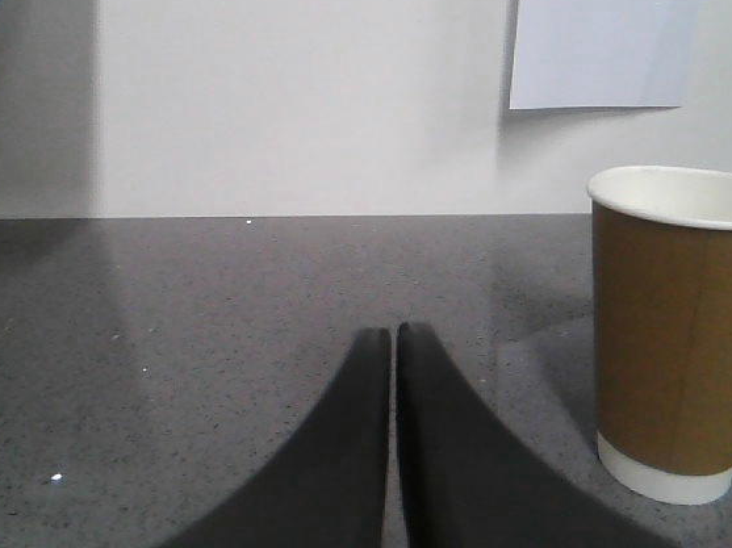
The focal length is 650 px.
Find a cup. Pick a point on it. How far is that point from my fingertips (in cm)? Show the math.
Where the fingertips would meet: pixel (389, 368), depth ≈ 12.0 cm
Cup: pixel (693, 326), depth ≈ 24.7 cm
Ahead = object depth - fingertip depth = 24.7 - 12.0 = 12.7 cm
Right of the fingertips ≈ 11.5 cm
Down from the fingertips ≈ 1.5 cm
Straight-line distance = √(ahead² + right² + down²) = √(12.7² + 11.5² + 1.5²) = 17.2 cm
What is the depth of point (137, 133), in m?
0.623
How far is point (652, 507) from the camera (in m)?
0.271
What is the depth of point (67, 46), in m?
0.597
